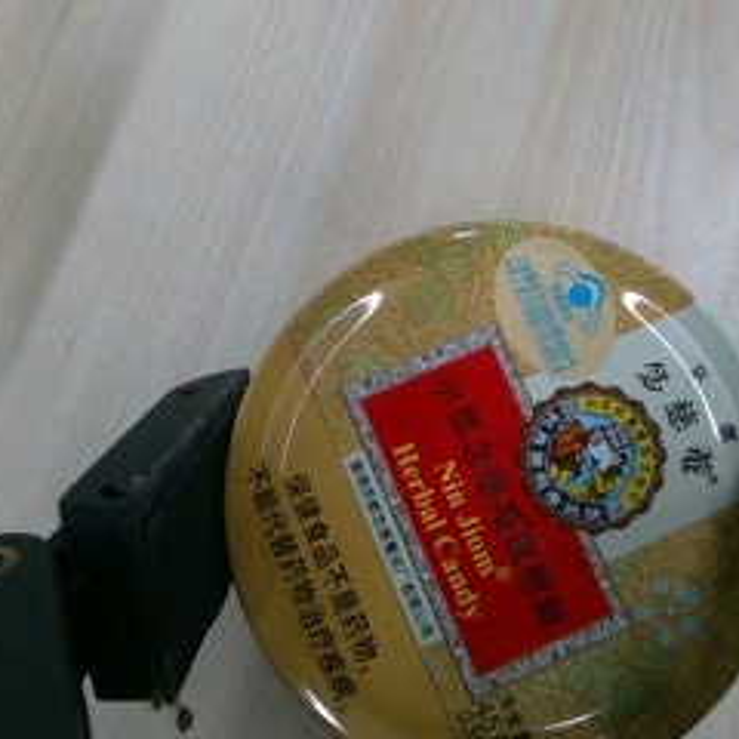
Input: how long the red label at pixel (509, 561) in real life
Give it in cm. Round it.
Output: That's around 3 centimeters.
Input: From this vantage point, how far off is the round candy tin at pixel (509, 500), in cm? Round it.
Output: Roughly 8 centimeters from the viewpoint.
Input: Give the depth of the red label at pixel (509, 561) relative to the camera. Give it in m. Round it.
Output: Close to 0.08 meters.
